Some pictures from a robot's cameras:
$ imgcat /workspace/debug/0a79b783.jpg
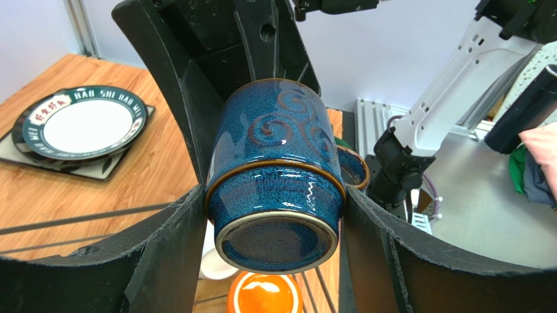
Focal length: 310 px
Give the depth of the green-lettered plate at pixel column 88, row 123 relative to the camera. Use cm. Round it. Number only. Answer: 58
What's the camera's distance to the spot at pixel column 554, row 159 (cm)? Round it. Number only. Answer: 62
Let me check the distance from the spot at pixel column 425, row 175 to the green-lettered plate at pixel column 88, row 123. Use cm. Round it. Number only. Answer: 68
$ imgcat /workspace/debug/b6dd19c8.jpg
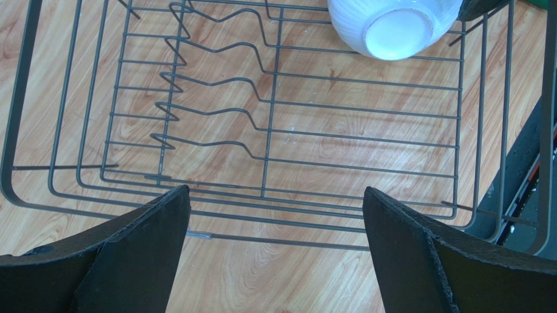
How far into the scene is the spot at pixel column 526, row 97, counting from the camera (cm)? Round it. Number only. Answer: 33
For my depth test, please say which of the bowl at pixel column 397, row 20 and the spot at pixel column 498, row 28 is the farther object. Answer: spot at pixel column 498, row 28
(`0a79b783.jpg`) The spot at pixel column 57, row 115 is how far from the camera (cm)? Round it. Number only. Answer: 58
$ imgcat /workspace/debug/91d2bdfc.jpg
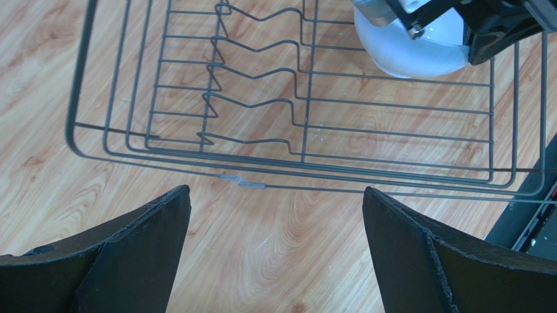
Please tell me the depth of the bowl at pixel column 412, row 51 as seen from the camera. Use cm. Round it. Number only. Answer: 24
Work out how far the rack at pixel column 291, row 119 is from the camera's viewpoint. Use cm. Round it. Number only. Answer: 35
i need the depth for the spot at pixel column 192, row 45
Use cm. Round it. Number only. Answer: 37
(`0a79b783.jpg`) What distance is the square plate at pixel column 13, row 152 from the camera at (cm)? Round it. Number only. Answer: 52
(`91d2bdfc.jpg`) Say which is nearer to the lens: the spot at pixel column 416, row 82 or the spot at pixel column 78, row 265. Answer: spot at pixel column 78, row 265
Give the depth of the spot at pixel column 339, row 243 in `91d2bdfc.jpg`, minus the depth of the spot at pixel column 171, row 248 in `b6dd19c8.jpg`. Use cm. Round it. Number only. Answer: 21
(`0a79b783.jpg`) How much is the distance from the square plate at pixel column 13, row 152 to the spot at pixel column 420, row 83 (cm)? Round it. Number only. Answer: 87
